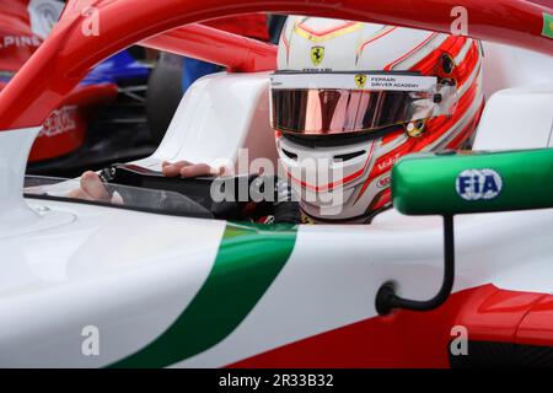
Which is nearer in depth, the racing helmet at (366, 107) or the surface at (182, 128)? The racing helmet at (366, 107)
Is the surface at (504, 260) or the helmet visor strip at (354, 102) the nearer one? The surface at (504, 260)
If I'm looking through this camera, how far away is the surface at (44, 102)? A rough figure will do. 144 cm
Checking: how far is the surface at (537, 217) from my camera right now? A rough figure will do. 148 cm
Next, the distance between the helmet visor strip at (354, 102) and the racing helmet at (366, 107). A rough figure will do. 2 cm
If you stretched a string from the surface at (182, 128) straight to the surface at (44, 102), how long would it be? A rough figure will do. 76 cm
